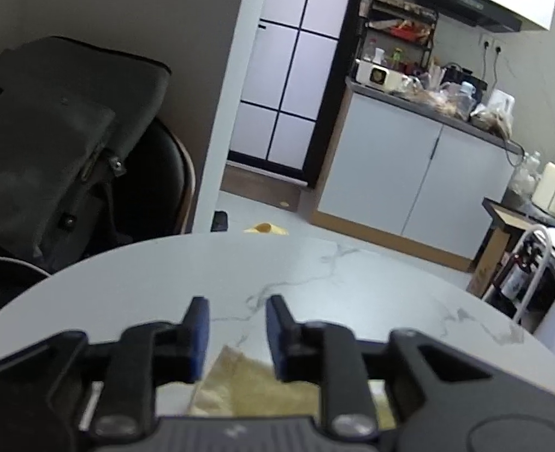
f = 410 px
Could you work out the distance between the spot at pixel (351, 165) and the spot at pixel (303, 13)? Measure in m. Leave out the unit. 0.99
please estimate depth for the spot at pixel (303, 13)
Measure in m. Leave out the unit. 2.18
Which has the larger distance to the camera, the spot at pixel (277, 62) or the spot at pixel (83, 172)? spot at pixel (277, 62)
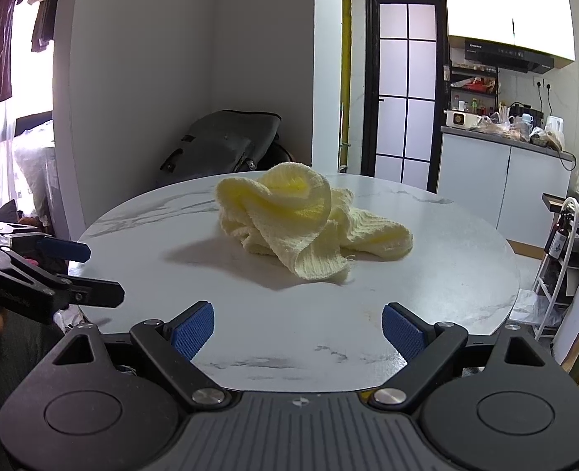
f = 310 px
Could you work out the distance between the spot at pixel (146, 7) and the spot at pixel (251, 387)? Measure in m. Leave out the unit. 1.17
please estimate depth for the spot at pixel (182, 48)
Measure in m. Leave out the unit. 0.97
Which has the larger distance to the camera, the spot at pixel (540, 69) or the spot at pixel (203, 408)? spot at pixel (540, 69)
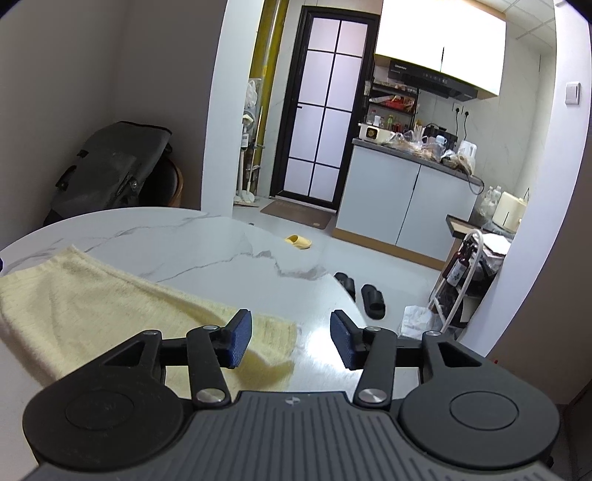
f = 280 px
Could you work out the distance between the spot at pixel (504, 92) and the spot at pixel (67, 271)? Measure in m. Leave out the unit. 2.84
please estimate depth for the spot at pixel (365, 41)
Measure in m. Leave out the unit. 1.80
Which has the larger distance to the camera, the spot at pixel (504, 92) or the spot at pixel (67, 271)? spot at pixel (504, 92)
